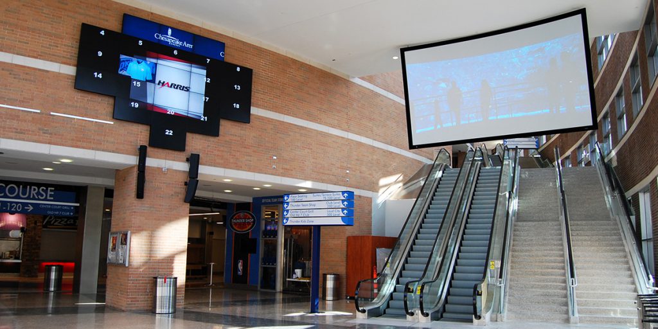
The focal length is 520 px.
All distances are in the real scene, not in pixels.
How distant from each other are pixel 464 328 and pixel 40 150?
842cm

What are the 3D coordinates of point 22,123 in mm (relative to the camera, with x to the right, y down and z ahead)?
(-5710, -771, 9703)

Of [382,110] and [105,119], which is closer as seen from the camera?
[105,119]

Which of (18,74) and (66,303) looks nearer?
(18,74)

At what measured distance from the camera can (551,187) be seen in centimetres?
1516

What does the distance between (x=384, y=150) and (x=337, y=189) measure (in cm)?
316

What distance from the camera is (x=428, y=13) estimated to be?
12.2m

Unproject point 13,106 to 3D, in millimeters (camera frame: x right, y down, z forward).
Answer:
(-5826, -1061, 9617)

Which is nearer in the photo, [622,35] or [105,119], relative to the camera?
[105,119]

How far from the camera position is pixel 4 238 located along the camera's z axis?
20.7m

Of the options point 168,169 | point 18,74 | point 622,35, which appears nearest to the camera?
point 18,74

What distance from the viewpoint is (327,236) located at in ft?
51.7

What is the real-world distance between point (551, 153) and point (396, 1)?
23.2 meters

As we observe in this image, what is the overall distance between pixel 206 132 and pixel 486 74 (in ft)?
24.0

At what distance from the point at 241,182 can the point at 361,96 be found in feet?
18.1

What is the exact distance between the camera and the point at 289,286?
17.4 metres

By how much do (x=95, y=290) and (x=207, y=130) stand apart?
6998mm

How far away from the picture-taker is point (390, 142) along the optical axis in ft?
60.0

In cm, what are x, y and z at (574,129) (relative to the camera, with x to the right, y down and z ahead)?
(577, -82, 1227)

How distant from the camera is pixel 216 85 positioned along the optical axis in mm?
12672

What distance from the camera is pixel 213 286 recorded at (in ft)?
62.4

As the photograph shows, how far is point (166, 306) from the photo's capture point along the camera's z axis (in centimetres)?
1077

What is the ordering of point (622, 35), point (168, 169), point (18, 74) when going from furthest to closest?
1. point (622, 35)
2. point (168, 169)
3. point (18, 74)
